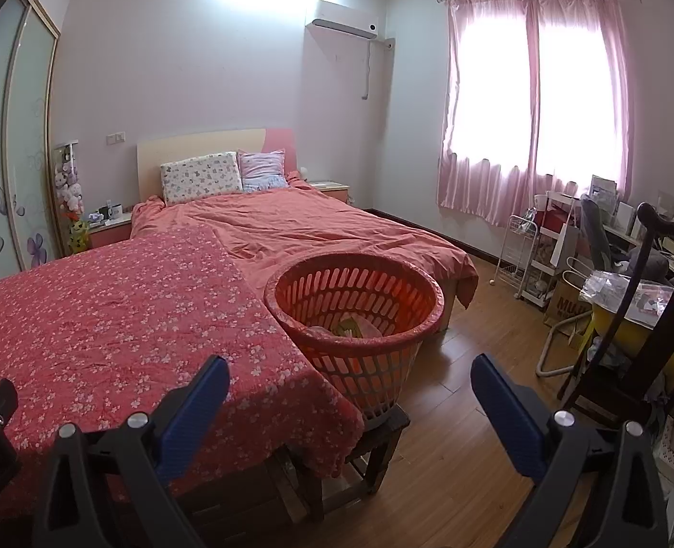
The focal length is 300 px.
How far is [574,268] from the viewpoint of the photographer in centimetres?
137.7

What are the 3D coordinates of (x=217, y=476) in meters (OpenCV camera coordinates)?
(-0.131, 0.215, 0.241)

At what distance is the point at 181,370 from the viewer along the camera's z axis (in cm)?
25.7

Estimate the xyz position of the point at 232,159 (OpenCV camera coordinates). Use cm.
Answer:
(-89.7, -96.8, 225.9)

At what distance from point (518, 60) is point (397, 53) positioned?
5.004 ft

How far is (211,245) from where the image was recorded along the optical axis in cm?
56.5

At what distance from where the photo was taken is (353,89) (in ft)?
9.215

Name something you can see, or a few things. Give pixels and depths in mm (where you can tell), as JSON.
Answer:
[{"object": "pink cover", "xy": [315, 223], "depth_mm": 1639}, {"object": "orange slotted basket", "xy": [353, 295], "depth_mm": 600}, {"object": "dark wooden chair", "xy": [660, 309]}, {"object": "dark wooden stool", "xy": [377, 443], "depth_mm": 515}, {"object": "white rack", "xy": [540, 251], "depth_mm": 1717}]

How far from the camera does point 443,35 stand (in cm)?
209.5

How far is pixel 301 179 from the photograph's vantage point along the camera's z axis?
269.2cm

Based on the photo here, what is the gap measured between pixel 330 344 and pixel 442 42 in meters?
3.199

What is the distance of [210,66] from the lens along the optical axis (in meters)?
1.951

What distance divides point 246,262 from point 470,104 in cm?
238.1

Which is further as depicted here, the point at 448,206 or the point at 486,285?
the point at 448,206

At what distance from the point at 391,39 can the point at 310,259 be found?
3.500 meters

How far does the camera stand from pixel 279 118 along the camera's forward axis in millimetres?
2545

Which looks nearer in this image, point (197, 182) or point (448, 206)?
point (197, 182)

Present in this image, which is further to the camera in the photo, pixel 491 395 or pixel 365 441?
pixel 365 441
